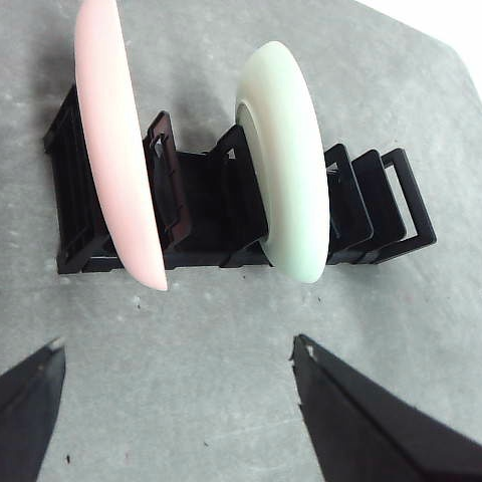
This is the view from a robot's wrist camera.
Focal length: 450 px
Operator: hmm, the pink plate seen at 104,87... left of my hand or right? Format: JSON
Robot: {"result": "left"}
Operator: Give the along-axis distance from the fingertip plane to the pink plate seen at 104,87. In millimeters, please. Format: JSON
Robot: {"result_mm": 132}
